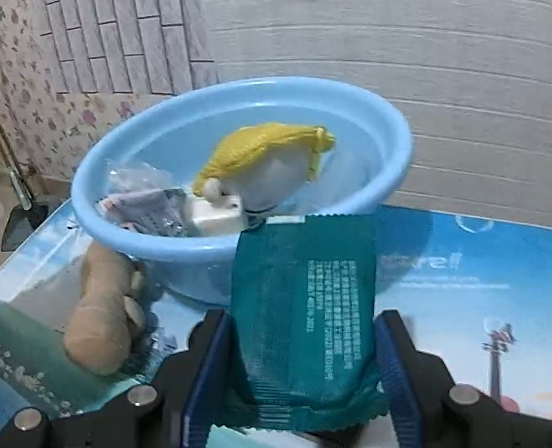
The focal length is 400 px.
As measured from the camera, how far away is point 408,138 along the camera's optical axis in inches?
10.09

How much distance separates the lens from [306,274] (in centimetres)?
13.5

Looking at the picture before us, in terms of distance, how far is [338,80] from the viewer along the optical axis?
2.530 ft

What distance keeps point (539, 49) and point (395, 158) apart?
57.5 centimetres

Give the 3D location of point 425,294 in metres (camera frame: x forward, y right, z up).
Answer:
(0.272, 0.108, -0.052)

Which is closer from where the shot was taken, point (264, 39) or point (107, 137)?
point (107, 137)

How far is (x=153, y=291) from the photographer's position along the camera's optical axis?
30.8cm

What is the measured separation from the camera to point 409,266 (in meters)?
0.296

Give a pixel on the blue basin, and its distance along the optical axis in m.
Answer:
(374, 141), 0.308 m

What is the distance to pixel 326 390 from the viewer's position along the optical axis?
10.6 centimetres

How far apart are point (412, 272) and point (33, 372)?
12.06 inches

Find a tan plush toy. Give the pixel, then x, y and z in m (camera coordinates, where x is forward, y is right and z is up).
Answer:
[107,315], at (0.236, -0.109, -0.059)

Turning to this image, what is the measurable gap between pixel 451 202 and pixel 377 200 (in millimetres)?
724

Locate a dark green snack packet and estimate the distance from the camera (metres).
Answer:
(308, 315), 0.123 metres

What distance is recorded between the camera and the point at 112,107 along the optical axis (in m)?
1.086

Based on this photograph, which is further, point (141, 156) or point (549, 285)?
point (141, 156)

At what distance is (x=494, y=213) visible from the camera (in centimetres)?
81.4

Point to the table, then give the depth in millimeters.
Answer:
[534,297], 250 millimeters

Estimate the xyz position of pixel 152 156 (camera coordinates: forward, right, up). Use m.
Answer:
(0.361, -0.117, 0.063)

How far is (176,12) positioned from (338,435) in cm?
89.4
